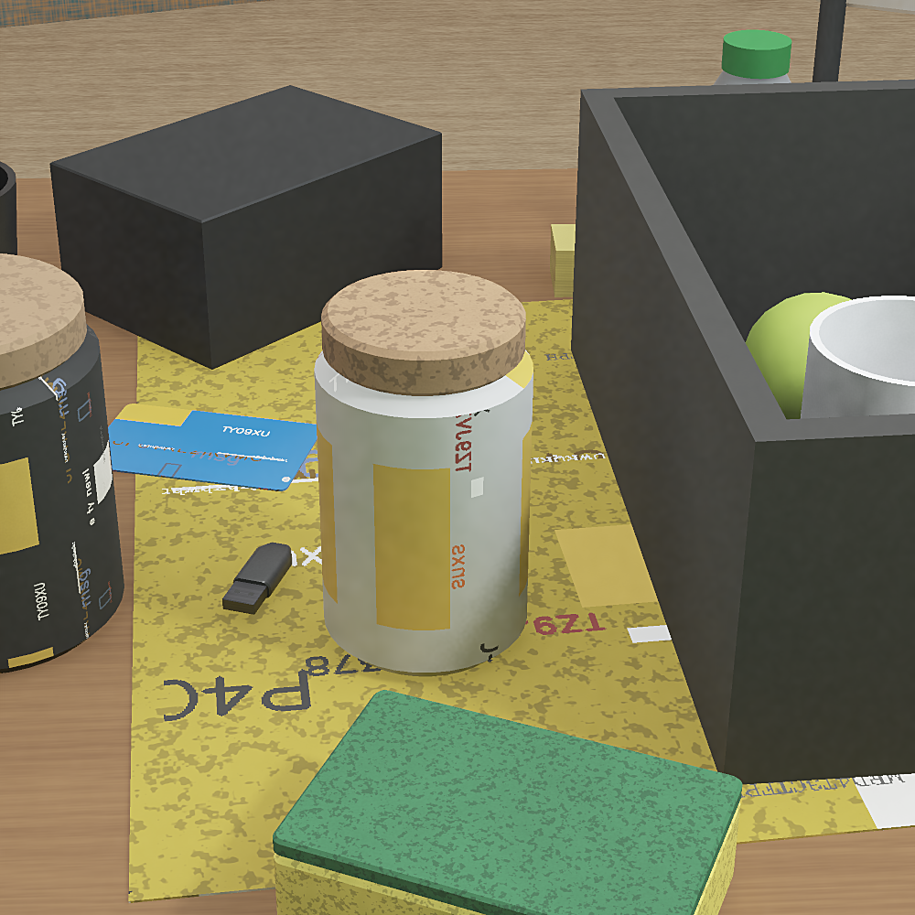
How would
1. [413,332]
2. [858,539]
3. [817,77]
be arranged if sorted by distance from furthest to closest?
[817,77], [413,332], [858,539]

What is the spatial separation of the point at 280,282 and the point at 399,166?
3.29 inches

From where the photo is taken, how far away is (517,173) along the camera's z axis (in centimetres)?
101.0

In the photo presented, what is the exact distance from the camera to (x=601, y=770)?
51.1 centimetres

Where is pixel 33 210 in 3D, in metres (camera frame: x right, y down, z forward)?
(-0.222, -0.129, 0.960)

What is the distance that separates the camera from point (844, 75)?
3641 mm

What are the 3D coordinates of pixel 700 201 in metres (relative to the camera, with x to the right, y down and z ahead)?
(0.103, -0.108, 0.777)

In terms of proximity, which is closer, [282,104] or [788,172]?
[788,172]

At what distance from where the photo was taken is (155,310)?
0.811 meters

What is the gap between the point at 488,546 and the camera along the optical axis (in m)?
0.583

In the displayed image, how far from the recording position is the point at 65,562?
23.47 inches

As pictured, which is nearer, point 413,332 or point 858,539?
point 858,539

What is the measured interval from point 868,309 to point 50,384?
0.919 ft

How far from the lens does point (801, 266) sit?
79.7cm

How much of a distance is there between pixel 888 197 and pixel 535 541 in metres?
0.235

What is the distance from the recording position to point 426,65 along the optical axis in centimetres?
368.8

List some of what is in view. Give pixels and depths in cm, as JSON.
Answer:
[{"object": "box", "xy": [246, 219], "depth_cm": 78.4}, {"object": "USB stick", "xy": [258, 578], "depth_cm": 64.4}]

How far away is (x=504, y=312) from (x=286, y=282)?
10.38 inches
